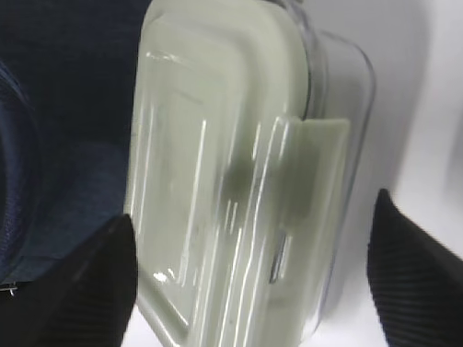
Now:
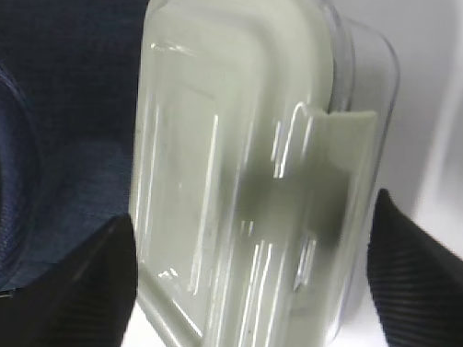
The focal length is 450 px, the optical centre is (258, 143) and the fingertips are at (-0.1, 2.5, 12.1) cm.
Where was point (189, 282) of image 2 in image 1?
[178, 275]
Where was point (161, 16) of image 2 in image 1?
[156, 27]
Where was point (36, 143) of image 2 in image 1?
[38, 142]
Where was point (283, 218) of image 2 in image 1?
[262, 216]
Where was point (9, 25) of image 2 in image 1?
[15, 32]
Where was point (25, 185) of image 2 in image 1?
[27, 181]
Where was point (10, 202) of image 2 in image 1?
[13, 197]
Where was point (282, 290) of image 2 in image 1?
[260, 282]
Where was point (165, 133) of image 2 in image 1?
[158, 136]
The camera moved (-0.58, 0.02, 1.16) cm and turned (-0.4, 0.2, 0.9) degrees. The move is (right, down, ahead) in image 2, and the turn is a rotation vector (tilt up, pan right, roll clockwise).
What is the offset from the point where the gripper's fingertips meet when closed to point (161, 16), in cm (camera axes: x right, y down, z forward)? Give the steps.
Match in image 1: (156, 27)
Lens distortion: small
Corrected for the turn = (156, 27) rotated by (0.4, -0.2, -0.9) degrees = (152, 25)
Disparity in x = 152 − 161 = -9 px, too small to triangulate
Depth ≈ 16.0 cm
Right of the camera = (x − centre x) × depth ÷ focal length = (161 − 258) × 16.0 ÷ 450 = -3.4 cm
Down from the camera = (y − centre y) × depth ÷ focal length = (16 − 143) × 16.0 ÷ 450 = -4.5 cm
From the fingertips = (right, down, depth) − fingertips = (-3.4, -4.5, 16.0) − (-0.1, 2.5, 12.1) = (-3.3, -7.0, 3.9) cm
If I closed now, would that point be between the fingertips? no
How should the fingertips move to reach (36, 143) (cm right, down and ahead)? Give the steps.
Match in image 1: (38, 142)
Lens distortion: small
Corrected for the turn = (38, 142) rotated by (0.4, -0.2, -0.9) degrees = (36, 142)
Disparity in y = 142 − 143 = -1 px, too small to triangulate
Depth ≈ 16.3 cm
Right of the camera = (x − centre x) × depth ÷ focal length = (36 − 258) × 16.3 ÷ 450 = -8.0 cm
Down from the camera = (y − centre y) × depth ÷ focal length = (143 − 143) × 16.3 ÷ 450 = 0.0 cm
From the fingertips = (right, down, depth) − fingertips = (-8.0, 0.0, 16.3) − (-0.1, 2.5, 12.1) = (-7.9, -2.5, 4.2) cm
If I closed now, would that point be between the fingertips? no
